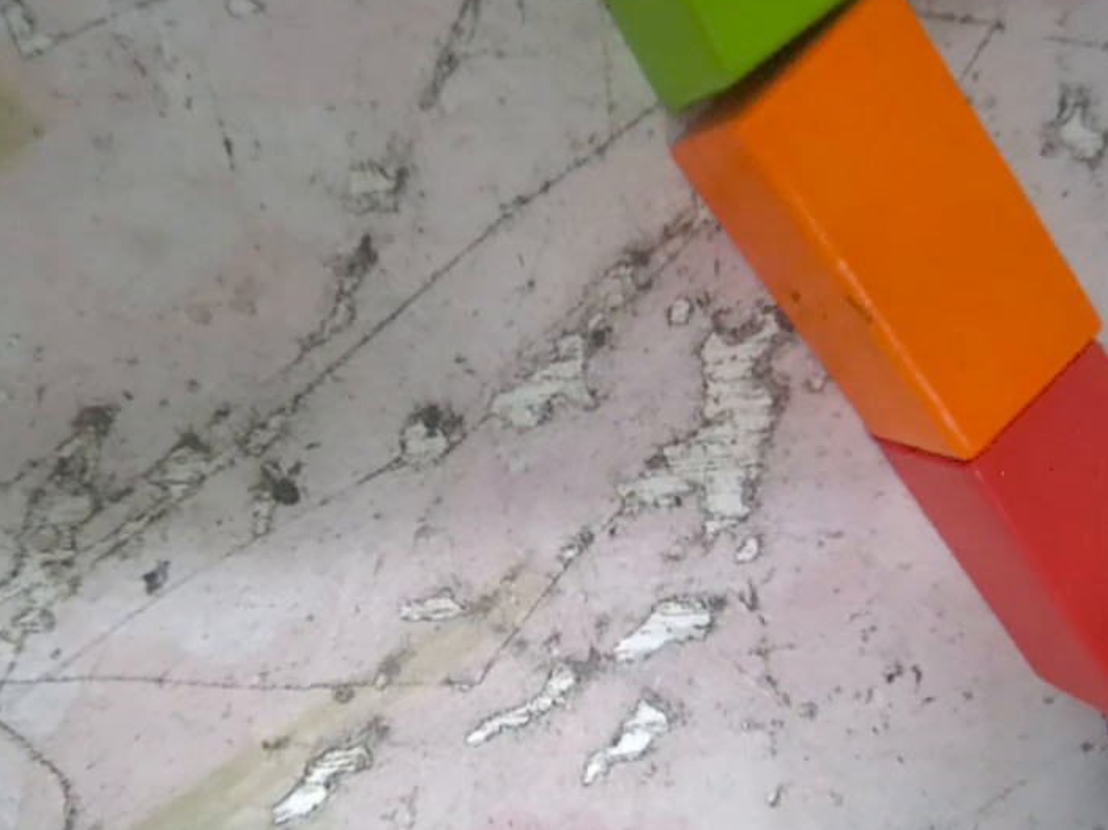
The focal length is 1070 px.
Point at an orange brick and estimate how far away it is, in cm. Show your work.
Location: (845, 164)
Edges: (781, 65), (1023, 407)
Size in the image = √((1023 - 781)² + (407 - 65)²) = 419 px
Actual size ≈ 6.0 cm
Depth = focal length × actual size / size in the image = 1070 × 6.0 / 419 = 15.3 cm
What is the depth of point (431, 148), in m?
0.16
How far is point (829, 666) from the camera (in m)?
0.19
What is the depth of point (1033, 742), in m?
0.21
